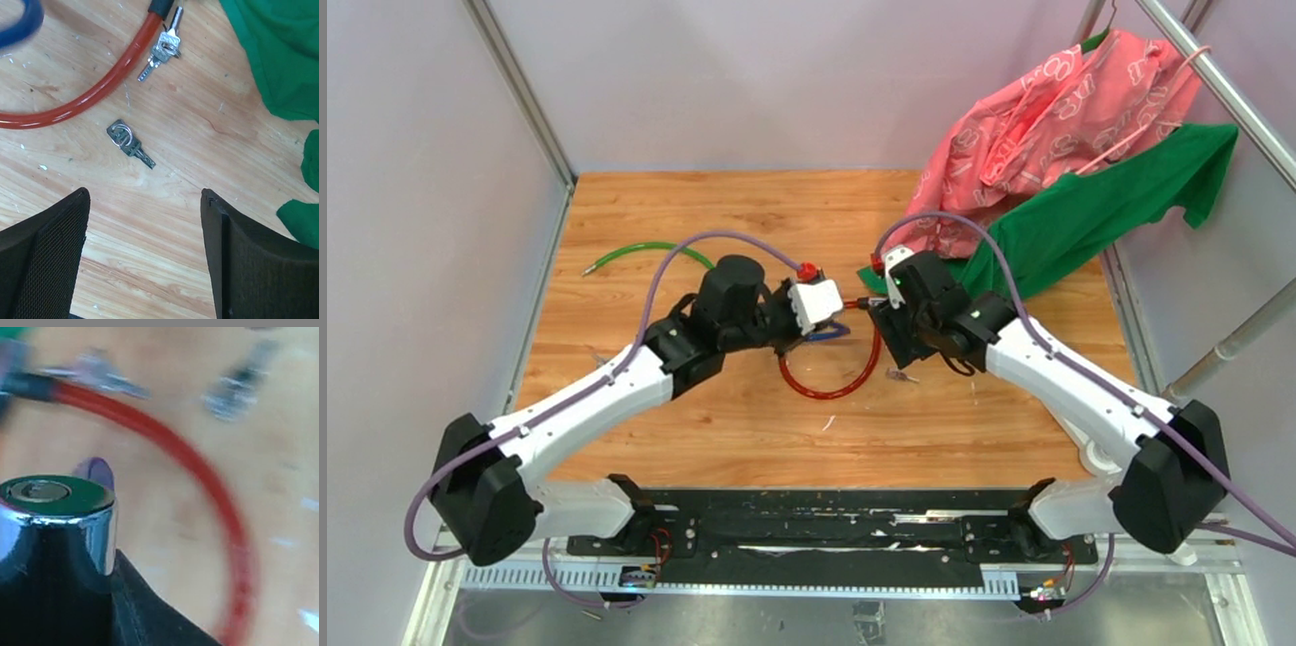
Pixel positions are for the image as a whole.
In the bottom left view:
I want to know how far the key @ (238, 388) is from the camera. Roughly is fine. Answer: 0.36 meters, roughly.
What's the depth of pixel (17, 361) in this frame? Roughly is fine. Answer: Roughly 0.38 meters.
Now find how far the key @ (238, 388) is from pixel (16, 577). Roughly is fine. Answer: I'd say 0.28 meters.
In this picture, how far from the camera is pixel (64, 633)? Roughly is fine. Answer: Pixel (64, 633) sits about 0.10 meters away.
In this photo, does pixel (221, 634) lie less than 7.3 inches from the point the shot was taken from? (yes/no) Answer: no
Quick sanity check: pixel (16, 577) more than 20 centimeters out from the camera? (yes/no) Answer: no
